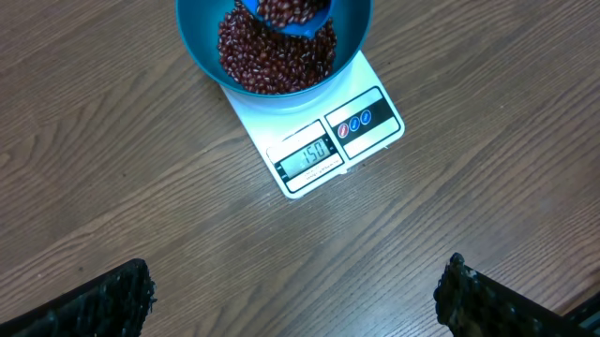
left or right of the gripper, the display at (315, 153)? Right, no doubt.
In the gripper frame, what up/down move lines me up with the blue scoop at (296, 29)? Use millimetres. Shift 66 mm up.
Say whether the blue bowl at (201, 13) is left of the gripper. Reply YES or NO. YES
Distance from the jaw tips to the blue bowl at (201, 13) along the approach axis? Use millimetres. It's 253 mm.
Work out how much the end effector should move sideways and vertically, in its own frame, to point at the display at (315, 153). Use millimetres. The alignment correction needed for the display at (315, 153) in the tool frame is 16 mm right and 58 mm down.
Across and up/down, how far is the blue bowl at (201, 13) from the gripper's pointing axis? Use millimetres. It's 95 mm left and 79 mm up in the gripper's frame.
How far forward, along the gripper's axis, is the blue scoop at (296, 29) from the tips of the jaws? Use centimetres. 19.1 cm from the fingertips.
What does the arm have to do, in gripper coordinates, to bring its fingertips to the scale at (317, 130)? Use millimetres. In the end effector's own frame, reaching the scale at (317, 130) takes a move of 18 mm right, 36 mm down and 246 mm forward.
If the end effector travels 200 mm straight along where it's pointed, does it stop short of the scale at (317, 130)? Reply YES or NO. YES
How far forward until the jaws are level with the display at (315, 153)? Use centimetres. About 23.6 cm along the axis.
